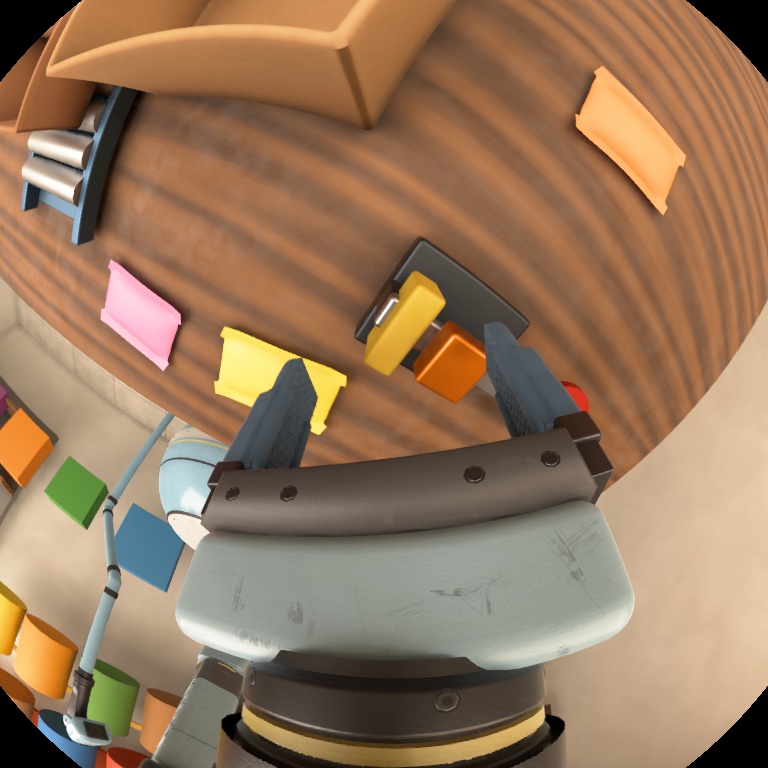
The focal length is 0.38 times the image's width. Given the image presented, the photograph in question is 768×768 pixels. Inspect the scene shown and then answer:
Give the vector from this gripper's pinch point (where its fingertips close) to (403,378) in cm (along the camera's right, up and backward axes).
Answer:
(1.3, -0.6, -13.8)

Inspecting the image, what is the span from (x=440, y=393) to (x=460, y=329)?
1.63 inches

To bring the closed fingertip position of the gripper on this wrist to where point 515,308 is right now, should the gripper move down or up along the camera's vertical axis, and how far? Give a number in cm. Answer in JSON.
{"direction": "up", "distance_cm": 5.2}

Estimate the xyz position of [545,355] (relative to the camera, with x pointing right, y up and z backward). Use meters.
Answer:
(0.166, 0.029, -0.271)

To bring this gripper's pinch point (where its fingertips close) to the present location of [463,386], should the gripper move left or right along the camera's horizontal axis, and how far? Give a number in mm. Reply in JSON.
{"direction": "right", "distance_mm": 43}

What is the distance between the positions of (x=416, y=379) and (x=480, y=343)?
47mm

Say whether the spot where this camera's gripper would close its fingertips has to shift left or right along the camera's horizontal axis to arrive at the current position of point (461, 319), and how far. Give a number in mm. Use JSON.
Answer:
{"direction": "right", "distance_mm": 57}

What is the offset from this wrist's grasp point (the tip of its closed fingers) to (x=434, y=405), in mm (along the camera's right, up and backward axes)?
(48, -34, -157)

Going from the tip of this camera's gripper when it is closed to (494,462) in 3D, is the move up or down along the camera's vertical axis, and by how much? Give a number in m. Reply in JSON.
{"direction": "down", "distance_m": 0.028}

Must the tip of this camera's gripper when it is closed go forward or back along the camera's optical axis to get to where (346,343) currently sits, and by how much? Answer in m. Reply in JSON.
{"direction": "forward", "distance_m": 0.118}

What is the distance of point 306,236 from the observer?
21.5 centimetres

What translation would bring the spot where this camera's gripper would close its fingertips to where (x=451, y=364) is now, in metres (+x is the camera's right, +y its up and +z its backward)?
(0.034, 0.000, -0.016)

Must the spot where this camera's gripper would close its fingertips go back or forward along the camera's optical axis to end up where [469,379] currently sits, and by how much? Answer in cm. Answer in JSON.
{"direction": "forward", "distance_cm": 2.2}

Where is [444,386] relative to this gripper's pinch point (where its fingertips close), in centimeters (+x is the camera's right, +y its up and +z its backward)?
(3.1, -1.3, -2.5)

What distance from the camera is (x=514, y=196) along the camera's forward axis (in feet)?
0.620

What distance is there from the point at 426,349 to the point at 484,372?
39mm

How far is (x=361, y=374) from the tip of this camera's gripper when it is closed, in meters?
0.140

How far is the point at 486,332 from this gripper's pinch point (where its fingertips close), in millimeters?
49

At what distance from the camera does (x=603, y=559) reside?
1.35 inches

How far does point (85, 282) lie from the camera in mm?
220
